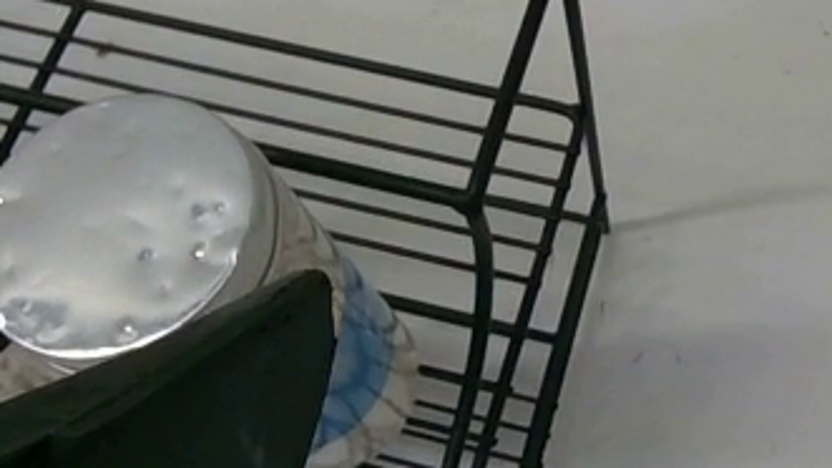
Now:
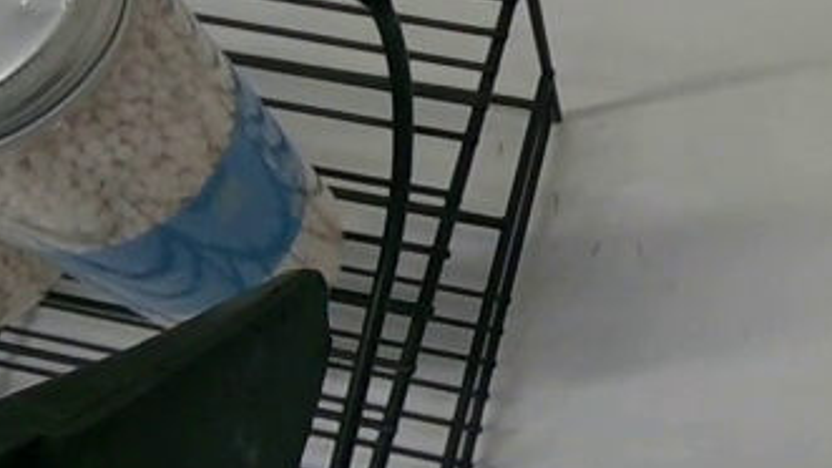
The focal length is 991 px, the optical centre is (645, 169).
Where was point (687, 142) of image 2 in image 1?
[727, 257]
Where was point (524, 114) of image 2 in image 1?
[578, 230]
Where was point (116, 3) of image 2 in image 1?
[268, 245]
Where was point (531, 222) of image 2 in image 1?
[579, 331]
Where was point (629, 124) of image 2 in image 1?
[673, 238]
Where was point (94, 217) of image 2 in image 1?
hidden
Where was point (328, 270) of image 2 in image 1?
[405, 405]
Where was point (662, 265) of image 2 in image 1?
[699, 375]
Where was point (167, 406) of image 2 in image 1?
on the gripper
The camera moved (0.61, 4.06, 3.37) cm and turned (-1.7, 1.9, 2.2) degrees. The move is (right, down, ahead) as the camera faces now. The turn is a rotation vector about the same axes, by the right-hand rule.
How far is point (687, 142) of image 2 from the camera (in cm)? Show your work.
Same point in image 1: (727, 257)
Lens distortion: small
Without the rotation = (727, 257) rotated by (1.7, -1.9, -2.2) degrees = (697, 225)
Parallax in y = 225 - 142 = 83 px
Pixels from centre = 225 - 169 = 56 px
Depth = (focal length · move down - pixels from centre · move ahead) / parallax = (991 · 4.06 - 56 · 3.37) / 83 = (4023.46 - 188.72) / 83 = 3834.74 / 83 = 46.2 cm
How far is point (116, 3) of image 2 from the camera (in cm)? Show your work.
Same point in image 1: (268, 245)
Lens distortion: small
Without the rotation = (268, 245) rotated by (1.7, -1.9, -2.2) degrees = (233, 231)
Parallax in y = 231 - 3 = 228 px
Pixels from centre = 231 - 169 = 62 px
Depth = (focal length · move down - pixels from centre · move ahead) / parallax = (991 · 4.06 - 62 · 3.37) / 228 = (4023.46 - 208.94) / 228 = 3814.52 / 228 = 16.7 cm
